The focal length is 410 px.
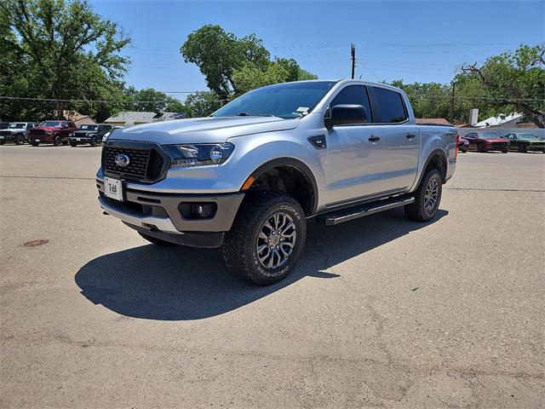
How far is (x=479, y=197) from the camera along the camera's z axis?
28.6ft

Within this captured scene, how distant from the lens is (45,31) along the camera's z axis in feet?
138

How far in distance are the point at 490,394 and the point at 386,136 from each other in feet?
11.2

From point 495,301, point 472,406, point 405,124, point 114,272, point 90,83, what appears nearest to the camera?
point 472,406

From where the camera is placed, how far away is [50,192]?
344 inches

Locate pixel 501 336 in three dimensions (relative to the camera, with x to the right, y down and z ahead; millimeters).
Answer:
(1657, 950, 2953)

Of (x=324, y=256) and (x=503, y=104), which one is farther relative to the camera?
(x=503, y=104)

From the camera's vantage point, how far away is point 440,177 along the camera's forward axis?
21.6 feet

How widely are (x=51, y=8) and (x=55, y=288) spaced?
156 ft

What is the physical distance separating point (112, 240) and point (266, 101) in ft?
8.72

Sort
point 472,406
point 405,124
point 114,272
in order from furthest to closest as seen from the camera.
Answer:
1. point 405,124
2. point 114,272
3. point 472,406

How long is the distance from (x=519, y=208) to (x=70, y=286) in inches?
294

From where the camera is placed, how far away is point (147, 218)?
11.1 feet

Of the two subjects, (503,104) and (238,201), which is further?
(503,104)

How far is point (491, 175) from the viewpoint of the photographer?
1305 cm

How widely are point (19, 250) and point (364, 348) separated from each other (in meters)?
4.19

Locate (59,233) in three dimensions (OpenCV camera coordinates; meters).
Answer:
(-2.93, 0.39, 5.61)

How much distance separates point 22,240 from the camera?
17.1ft

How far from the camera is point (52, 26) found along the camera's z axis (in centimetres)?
4200

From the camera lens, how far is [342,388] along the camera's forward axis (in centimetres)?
237

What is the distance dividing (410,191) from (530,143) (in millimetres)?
27292

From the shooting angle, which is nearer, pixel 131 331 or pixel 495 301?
pixel 131 331

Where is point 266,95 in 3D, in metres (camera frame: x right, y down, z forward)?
(-0.08, -1.33, 4.99)
